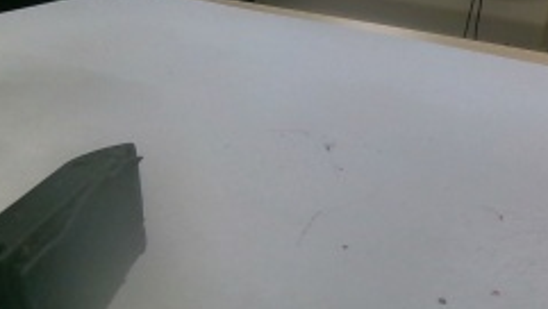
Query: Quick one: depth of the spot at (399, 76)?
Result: I'd estimate 37.9 cm.
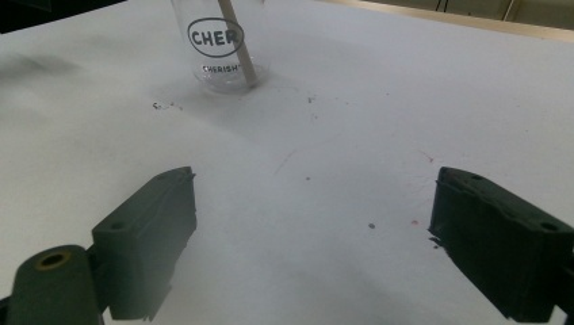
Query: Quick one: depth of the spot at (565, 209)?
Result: I'd estimate 14.8 cm.
